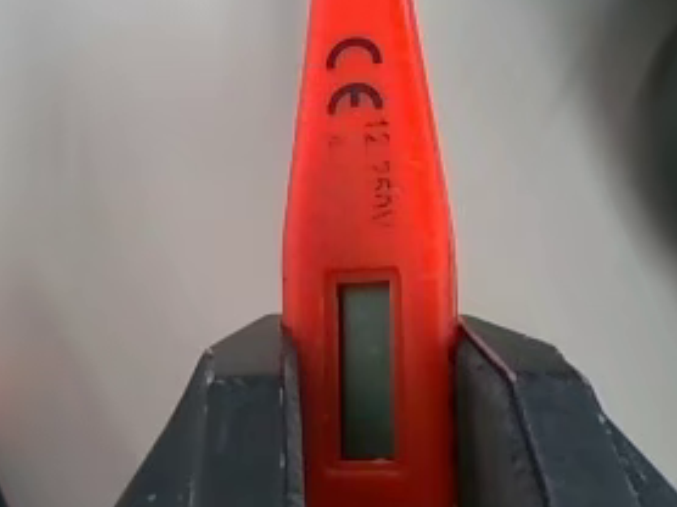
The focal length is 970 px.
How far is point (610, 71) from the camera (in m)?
0.15
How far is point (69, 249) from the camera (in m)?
0.13
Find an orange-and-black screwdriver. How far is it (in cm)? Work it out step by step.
Pixel: (371, 242)
Edge pixels: (287, 284), (454, 276)
Apparent size = sqrt((454 - 287)^2 + (284 - 276)^2) = 167 px
Real size: about 1.5 cm
Distance = focal length * real size / apparent size = 970 * 1.5 / 167 = 8.7 cm
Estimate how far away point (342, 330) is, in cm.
8.8
